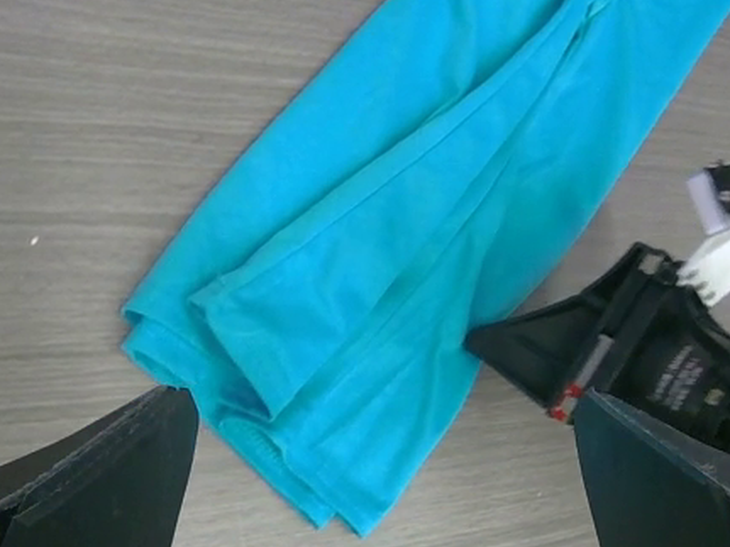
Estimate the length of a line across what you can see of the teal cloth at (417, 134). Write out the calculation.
Real size ≈ 18.9 cm
Edges: (324, 68), (570, 243)
Size in pixels = √((570 − 324)² + (243 − 68)²) = 302 px
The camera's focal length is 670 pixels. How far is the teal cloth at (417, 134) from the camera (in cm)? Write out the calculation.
Distance from the camera = focal length × real size ÷ size in pixels = 670 × 18.9 ÷ 302 = 41.9 cm
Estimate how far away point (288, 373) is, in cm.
34.0
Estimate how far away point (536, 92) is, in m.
0.420
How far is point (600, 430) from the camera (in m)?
0.131
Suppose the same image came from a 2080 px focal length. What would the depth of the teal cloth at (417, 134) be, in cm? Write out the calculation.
Distance from the camera = focal length × real size ÷ size in pixels = 2080 × 18.9 ÷ 302 = 130.2 cm
